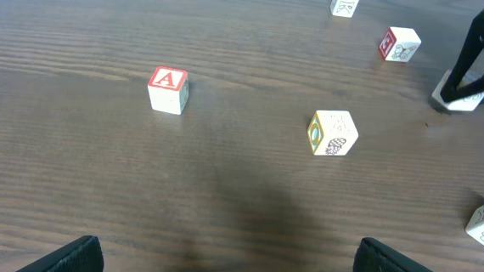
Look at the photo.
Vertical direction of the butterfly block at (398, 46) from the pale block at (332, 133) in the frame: up
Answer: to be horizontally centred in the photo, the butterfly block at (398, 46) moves left.
